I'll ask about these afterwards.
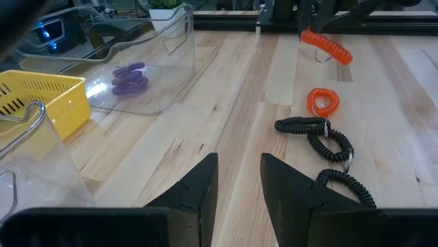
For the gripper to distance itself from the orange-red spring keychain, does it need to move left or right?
Left.
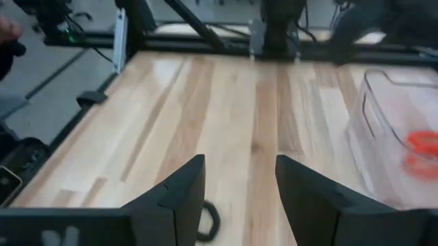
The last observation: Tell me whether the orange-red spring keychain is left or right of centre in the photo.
Right.
